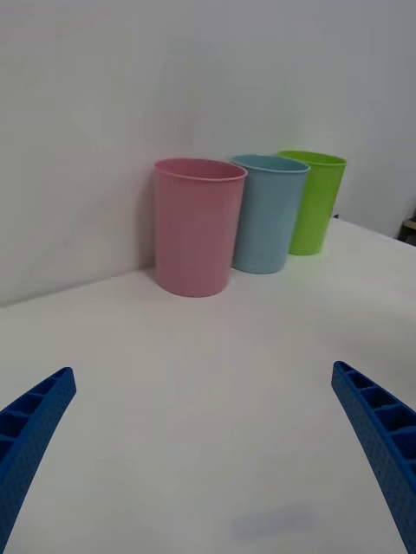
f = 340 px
Can you measure the pink bin at x=195, y=229 to the spot at x=204, y=372? Give it in m. Round it. Return JSON. -> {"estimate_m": 0.24}
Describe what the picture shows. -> Three plastic cups or bins in pink, blue and green stand in a row against a pale wall on a white surface, with two blue gripper fingers in the foreground.
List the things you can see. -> A pink cup, a blue cup, a green cup, a white surface, a pale wall and two blue gripper fingers.
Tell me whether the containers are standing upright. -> Yes, they are all standing upright.
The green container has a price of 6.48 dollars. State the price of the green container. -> 6.48 dollars
